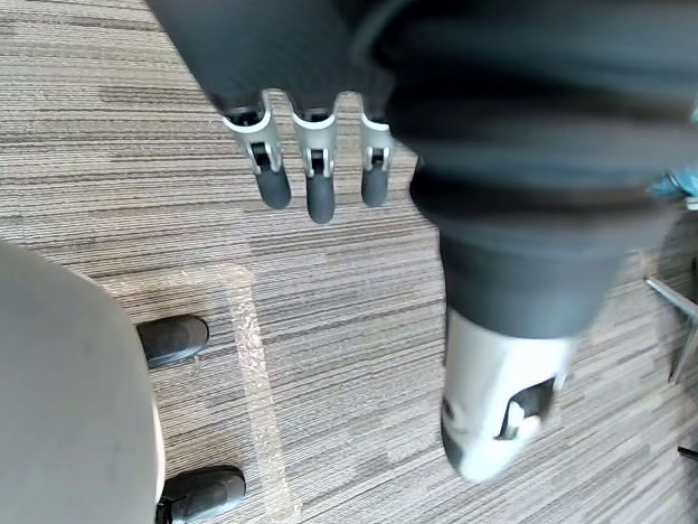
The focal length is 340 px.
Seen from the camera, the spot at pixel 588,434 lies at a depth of 0.858 m.
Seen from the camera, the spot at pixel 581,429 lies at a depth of 0.850 m.
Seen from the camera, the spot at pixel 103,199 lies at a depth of 0.516 m.
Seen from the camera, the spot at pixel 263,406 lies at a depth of 0.563 m.
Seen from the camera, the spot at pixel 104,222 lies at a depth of 0.513 m.
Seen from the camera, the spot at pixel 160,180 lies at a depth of 0.549 m.
